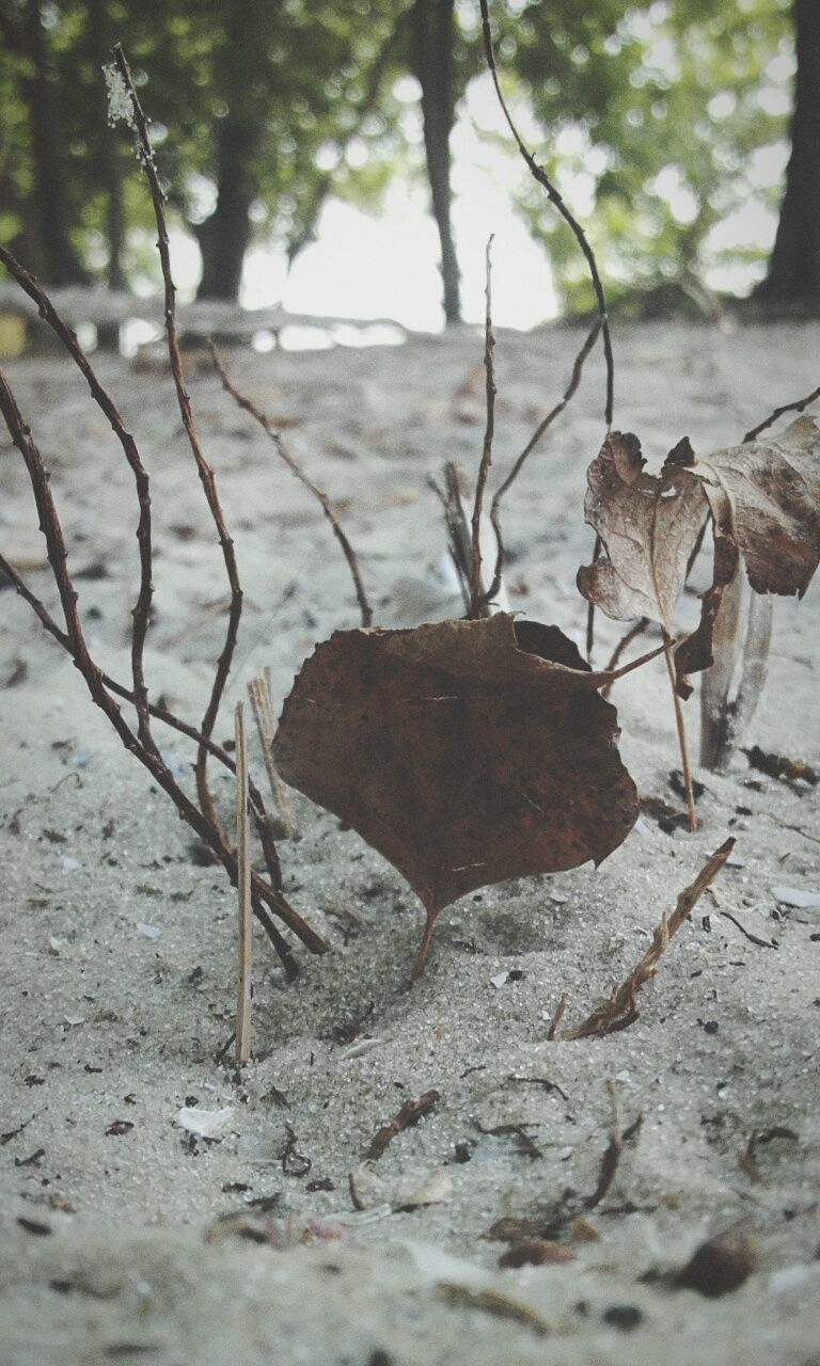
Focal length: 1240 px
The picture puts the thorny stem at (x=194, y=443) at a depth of 0.218 m.
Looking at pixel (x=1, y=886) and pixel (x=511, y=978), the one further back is pixel (x=1, y=886).
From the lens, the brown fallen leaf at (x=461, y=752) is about 0.236 m away.
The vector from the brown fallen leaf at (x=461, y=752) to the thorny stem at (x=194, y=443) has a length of 0.075 m.
